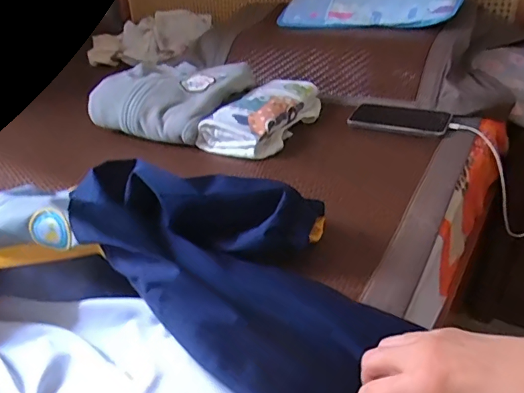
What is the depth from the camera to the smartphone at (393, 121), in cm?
77.5
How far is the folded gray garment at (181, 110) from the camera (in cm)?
83.5
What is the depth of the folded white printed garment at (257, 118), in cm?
79.1
